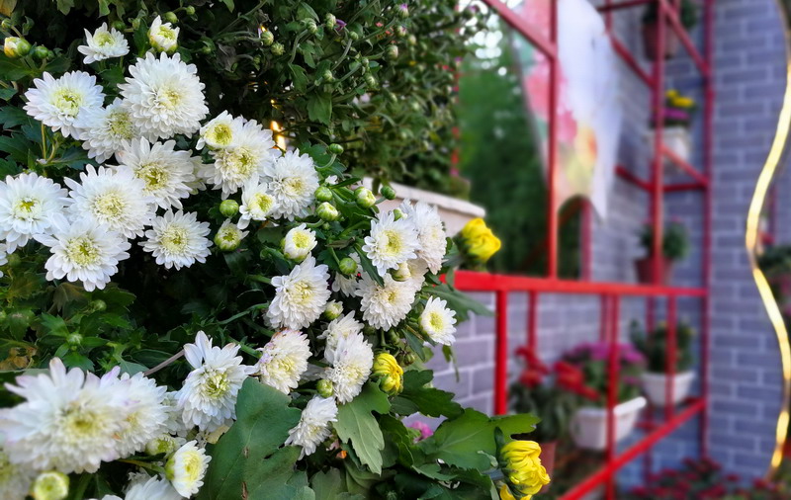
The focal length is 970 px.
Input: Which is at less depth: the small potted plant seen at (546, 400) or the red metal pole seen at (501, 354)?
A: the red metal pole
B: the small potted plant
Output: A
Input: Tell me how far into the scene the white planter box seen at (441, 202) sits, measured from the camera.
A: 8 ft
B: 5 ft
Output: B
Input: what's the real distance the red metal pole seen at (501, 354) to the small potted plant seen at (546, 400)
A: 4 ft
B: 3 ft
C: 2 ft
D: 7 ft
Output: B
